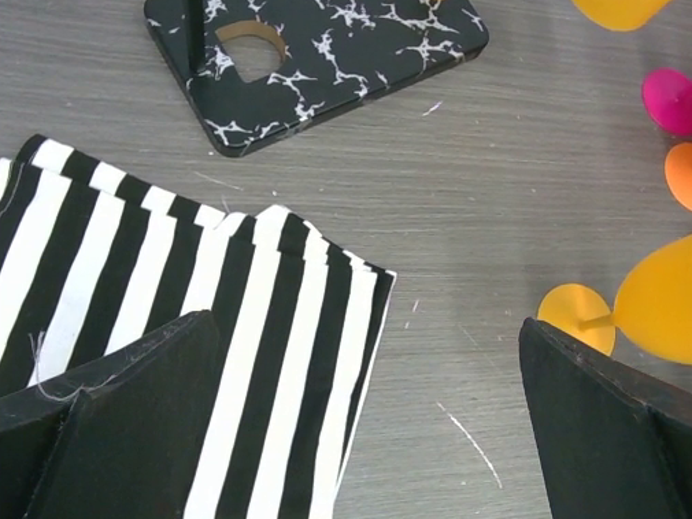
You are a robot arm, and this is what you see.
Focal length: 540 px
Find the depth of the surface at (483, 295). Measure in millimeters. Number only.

426

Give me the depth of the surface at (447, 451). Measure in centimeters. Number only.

38.9

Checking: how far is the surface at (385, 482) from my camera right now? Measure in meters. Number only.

0.375

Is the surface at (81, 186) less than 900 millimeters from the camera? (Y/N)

Y

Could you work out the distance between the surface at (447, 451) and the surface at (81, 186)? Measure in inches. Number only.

12.5

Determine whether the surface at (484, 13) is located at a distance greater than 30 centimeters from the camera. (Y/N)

Y

